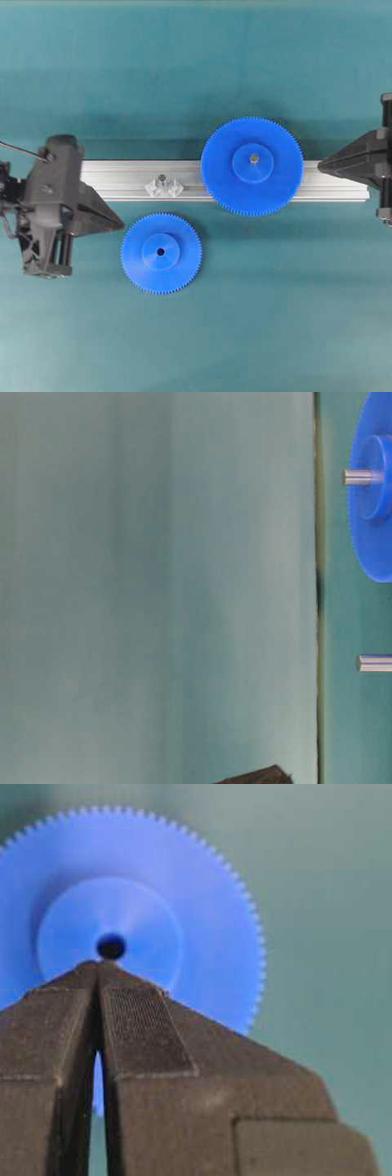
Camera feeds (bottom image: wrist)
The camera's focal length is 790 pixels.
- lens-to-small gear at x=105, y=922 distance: 30.4 centimetres
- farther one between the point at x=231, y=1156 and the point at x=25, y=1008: The point at x=25, y=1008
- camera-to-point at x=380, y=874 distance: 35.3 centimetres
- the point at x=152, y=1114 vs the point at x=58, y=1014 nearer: The point at x=152, y=1114
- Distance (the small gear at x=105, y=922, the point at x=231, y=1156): 22.2 centimetres
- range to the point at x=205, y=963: 31.6 centimetres
